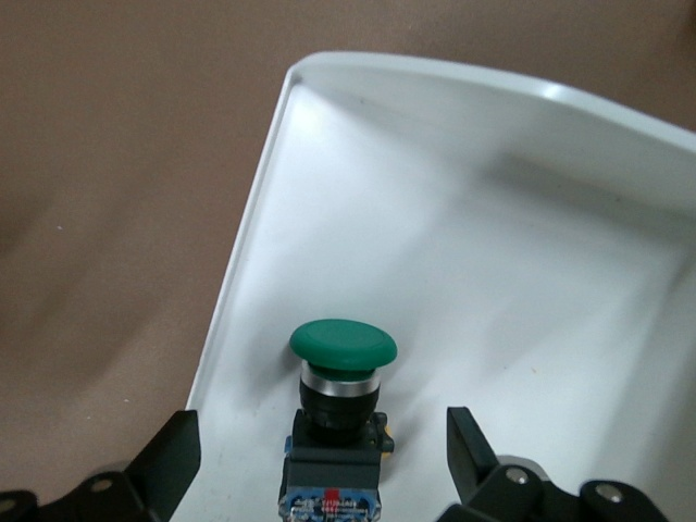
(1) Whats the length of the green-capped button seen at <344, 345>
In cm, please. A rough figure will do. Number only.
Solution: 5
